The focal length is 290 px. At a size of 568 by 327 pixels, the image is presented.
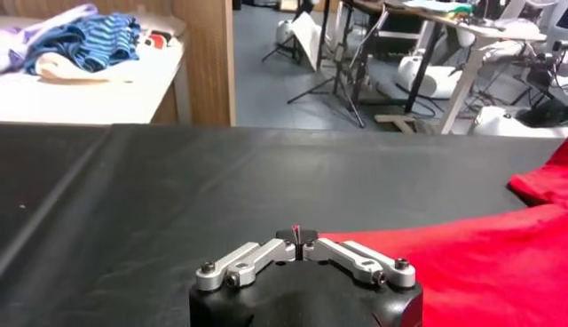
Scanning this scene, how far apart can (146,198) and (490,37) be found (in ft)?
5.098

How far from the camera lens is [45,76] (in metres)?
0.517

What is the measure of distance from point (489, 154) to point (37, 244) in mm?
585

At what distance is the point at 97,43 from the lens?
56.8 cm

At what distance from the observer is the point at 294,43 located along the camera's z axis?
3190 mm

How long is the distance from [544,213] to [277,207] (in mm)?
301

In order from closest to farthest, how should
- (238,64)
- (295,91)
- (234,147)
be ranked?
(234,147), (295,91), (238,64)

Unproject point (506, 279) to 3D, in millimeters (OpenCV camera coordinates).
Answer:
(206, 106, 268)

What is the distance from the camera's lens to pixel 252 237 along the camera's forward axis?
0.289 meters

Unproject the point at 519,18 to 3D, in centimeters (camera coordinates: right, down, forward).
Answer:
(115.6, -71.8, 142.0)

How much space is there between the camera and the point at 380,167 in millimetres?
402

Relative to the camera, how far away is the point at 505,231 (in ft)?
0.991

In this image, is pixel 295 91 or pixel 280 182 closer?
pixel 280 182

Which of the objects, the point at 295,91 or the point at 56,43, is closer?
the point at 56,43

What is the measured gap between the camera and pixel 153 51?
0.659 metres

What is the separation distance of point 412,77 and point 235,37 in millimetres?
2230

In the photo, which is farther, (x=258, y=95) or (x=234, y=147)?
(x=258, y=95)

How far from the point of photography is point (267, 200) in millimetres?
332

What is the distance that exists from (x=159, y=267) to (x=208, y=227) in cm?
5.7

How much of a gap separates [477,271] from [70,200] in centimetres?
41.3

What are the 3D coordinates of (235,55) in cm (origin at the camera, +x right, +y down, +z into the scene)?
(-53.7, -119.4, 319.0)

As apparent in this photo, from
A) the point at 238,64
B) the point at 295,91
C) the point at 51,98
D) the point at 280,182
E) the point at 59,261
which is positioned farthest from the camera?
the point at 238,64

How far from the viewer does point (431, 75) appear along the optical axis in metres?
2.527
